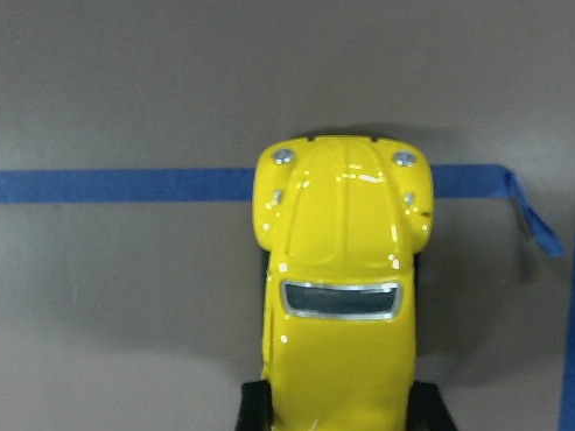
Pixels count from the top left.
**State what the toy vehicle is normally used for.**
Children's play or collecting

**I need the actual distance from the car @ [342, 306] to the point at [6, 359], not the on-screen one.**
11.7 cm

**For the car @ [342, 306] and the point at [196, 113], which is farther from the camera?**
the point at [196, 113]

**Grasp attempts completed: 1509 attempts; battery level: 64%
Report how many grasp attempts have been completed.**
1509 grasp attempts have been completed.

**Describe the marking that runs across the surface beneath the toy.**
It is a straight strip of blue tape with a loose, curled end on the right.

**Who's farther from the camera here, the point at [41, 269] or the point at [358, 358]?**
the point at [41, 269]

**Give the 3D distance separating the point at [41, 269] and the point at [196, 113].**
7.0 cm

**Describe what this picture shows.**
A yellow toy car seen from above sits across a strip of blue tape on a plain greyish-brown surface, with dark gripper fingers at the bottom edge.

